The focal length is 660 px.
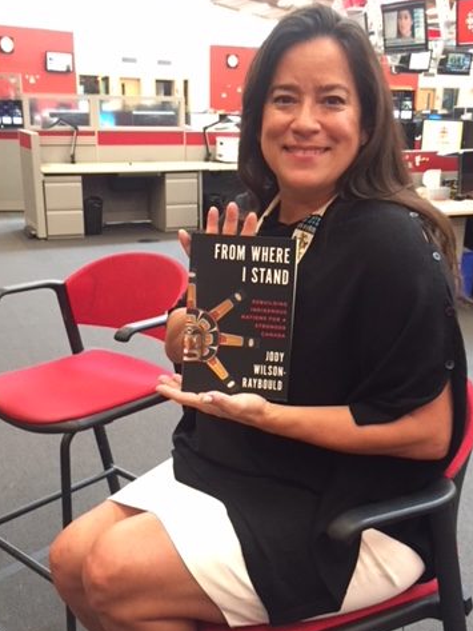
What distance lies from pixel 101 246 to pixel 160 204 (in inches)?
39.5

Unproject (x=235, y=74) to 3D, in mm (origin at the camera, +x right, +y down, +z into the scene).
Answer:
(-22, -5151, 14223)

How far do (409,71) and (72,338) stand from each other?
6.58 meters

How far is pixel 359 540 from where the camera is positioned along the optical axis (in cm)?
96

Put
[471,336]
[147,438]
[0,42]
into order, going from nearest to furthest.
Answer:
[147,438]
[471,336]
[0,42]

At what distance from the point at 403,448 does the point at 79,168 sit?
5.81m

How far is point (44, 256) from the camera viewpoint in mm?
5665

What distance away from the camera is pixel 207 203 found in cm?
703

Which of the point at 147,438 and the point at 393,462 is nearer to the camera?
the point at 393,462

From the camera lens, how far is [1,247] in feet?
19.6

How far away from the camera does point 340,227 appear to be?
1.02 m

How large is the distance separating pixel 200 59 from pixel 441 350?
48.1 ft

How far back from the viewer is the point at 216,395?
3.12ft

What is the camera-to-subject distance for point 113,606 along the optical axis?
0.97 metres

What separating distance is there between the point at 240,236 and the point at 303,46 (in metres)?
0.33

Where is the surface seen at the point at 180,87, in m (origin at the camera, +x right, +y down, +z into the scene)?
(-0.90, -3.67, 10.77)

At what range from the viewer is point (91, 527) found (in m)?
1.11

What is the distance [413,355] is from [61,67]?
44.4 ft

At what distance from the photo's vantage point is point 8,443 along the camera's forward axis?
2.56 m

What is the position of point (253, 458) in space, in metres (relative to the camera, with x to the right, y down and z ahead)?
(0.03, 0.23, 1.05)

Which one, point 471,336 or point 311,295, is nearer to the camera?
point 311,295

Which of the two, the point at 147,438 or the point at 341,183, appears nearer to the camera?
the point at 341,183

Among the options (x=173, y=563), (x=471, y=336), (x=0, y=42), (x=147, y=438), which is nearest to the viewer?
(x=173, y=563)
